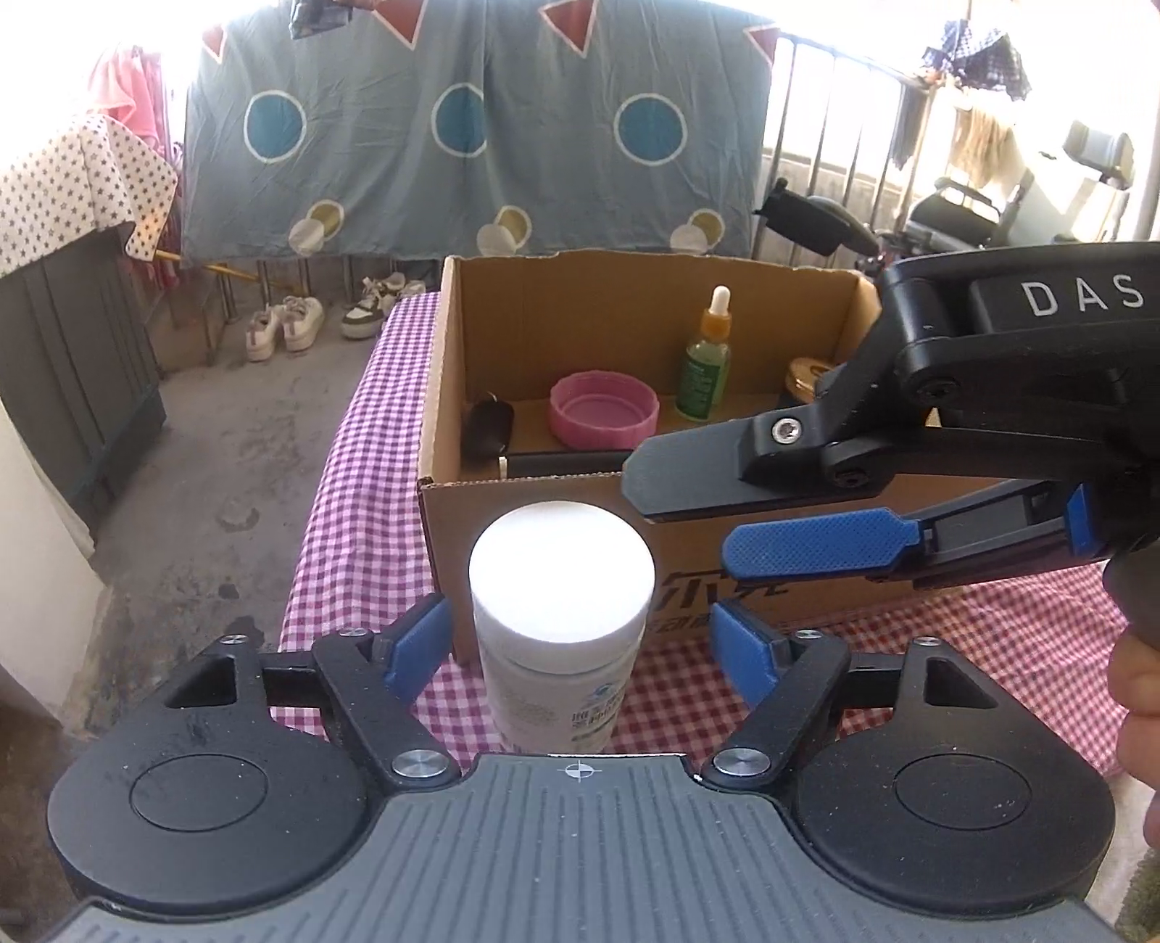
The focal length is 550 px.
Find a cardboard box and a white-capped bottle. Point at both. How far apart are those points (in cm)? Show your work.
Cardboard box: pixel (834, 598), depth ≈ 23.8 cm
White-capped bottle: pixel (558, 593), depth ≈ 13.7 cm
Gap in the image plane ≈ 13.0 cm
Depth gap = 23.8 - 13.7 = 10.1 cm
Straight-line distance = sqrt(gap in the image plane^2 + depth gap^2) = sqrt(13.0^2 + 10.1^2) = 16.5 cm
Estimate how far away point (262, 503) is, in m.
0.878
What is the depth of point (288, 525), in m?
0.849
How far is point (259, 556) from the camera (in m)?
0.790
